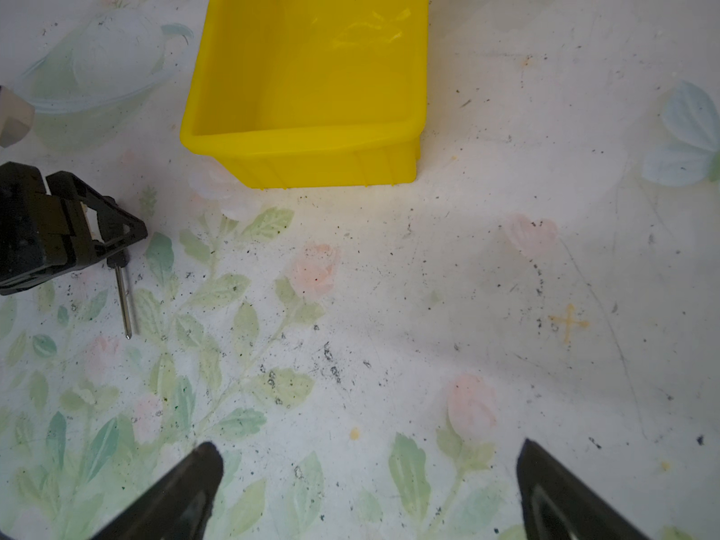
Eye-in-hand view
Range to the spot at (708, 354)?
Maybe 7.2 inches.
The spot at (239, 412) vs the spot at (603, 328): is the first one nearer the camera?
no
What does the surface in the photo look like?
It is a pale, worn surface with a faded floral pattern and dark specks and marks.
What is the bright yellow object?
It is an open plastic bin or tray.
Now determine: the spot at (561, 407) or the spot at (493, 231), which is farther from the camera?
Farther: the spot at (493, 231)
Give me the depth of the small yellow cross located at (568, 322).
I'd estimate 8.1 inches.
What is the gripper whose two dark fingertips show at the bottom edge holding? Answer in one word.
Nothing
